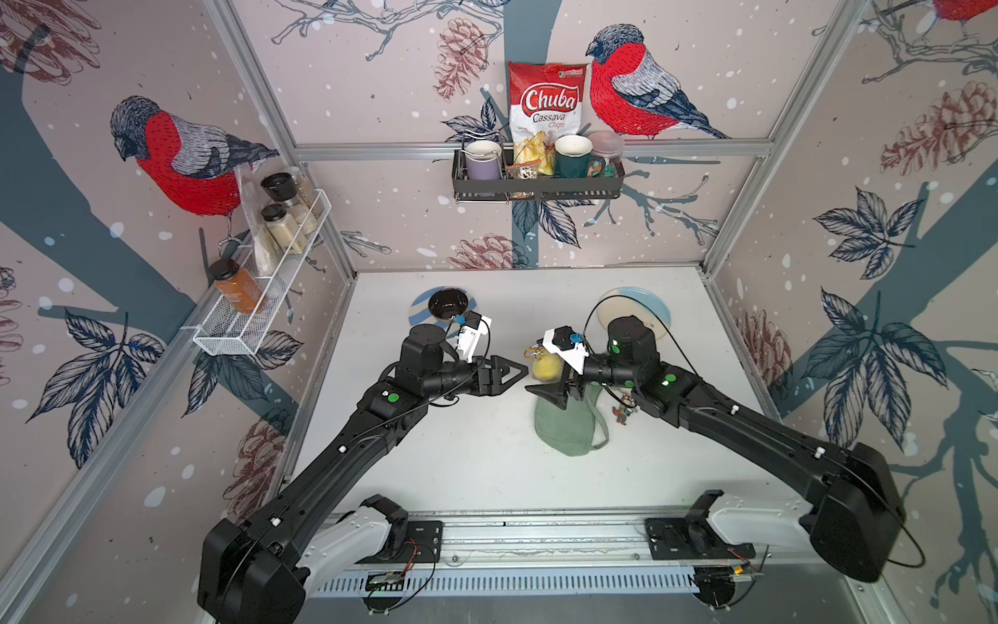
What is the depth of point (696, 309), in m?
1.135
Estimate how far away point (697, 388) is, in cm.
56.1
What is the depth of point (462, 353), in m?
0.668
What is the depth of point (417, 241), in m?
1.202
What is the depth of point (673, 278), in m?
1.209
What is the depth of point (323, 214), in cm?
92.8
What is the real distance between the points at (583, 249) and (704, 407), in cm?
78.4
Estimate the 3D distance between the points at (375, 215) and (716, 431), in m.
0.996
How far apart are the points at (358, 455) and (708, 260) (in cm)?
118.8
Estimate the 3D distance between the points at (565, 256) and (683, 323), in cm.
41.5
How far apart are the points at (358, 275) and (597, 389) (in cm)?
83.6
